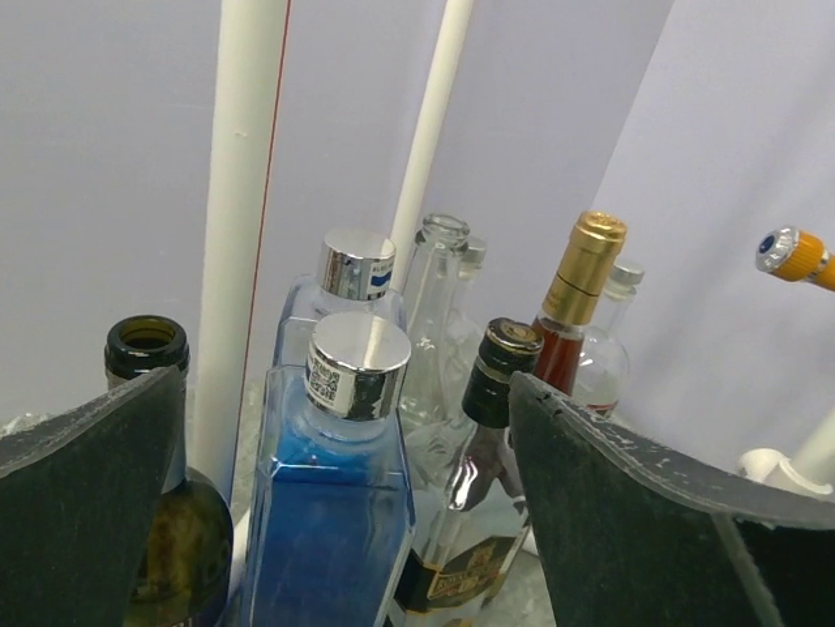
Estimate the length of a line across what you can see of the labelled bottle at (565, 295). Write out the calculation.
True size ≈ 2.8 cm
Opposite edges: (548, 290), (595, 306)
Size in the image = √((595 − 548)² + (306 − 290)²) = 50 px
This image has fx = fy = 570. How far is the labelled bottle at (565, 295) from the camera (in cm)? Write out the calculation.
Distance from the camera = focal length × true size / size in the image = 570 × 2.8 / 50 = 31.9 cm
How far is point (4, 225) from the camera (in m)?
0.451
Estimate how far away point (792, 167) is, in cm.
57.7
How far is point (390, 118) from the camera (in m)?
0.564
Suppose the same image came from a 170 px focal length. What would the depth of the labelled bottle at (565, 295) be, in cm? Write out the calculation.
Distance from the camera = focal length × true size / size in the image = 170 × 2.8 / 50 = 9.5 cm
